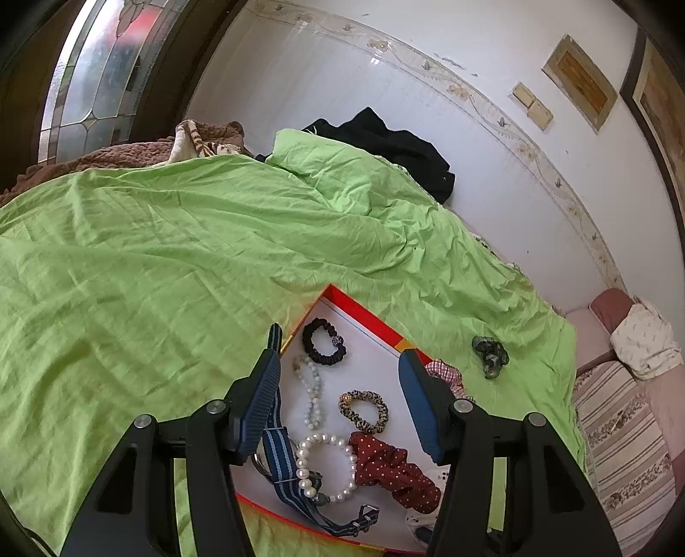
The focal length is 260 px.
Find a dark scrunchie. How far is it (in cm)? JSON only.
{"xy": [326, 360], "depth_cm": 27.0}
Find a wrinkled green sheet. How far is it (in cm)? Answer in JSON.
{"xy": [144, 287], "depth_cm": 19.1}
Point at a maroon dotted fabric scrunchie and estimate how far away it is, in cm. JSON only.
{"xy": [381, 465], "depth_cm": 18.7}
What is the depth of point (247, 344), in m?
0.232
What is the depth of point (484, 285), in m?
0.555
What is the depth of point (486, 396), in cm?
41.6
